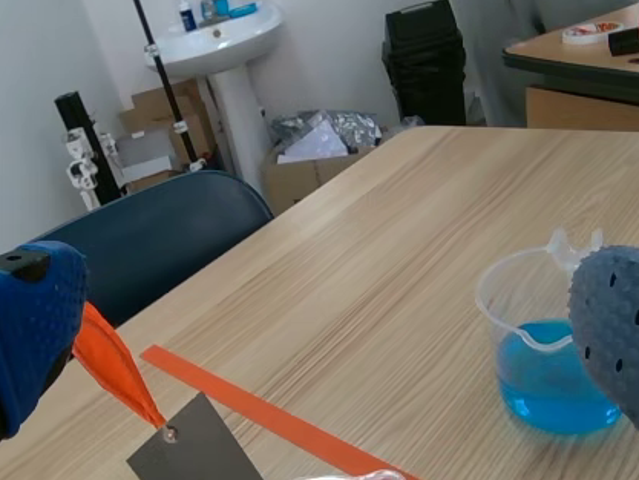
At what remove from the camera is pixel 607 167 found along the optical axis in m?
0.658

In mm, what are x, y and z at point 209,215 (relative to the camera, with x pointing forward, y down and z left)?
(714, -29, 132)

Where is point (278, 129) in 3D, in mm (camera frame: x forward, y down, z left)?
(2598, -467, 181)

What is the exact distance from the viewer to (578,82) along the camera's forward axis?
0.982 metres

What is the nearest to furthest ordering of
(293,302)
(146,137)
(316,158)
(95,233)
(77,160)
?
1. (293,302)
2. (95,233)
3. (77,160)
4. (316,158)
5. (146,137)

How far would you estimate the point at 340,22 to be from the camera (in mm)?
2569

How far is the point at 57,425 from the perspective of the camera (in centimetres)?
47.0

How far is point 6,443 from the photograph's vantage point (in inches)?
18.29

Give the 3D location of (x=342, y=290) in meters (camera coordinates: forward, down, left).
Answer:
(0.560, 0.047, -0.020)

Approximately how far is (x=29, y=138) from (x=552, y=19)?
1417 mm

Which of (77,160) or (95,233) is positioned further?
(77,160)

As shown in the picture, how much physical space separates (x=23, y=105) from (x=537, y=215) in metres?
1.601

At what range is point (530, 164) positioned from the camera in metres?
0.708

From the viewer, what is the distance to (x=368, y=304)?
531mm

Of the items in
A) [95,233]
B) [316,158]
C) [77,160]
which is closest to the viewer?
[95,233]

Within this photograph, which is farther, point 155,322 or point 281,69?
point 281,69

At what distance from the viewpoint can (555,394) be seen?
34.6 cm

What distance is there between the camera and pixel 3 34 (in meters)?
1.704

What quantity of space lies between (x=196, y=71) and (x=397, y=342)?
2.007m

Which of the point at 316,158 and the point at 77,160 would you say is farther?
the point at 316,158

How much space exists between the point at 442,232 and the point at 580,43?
640 millimetres

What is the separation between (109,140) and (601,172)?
5.655 ft

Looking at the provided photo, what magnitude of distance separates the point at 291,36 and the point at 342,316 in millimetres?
2229
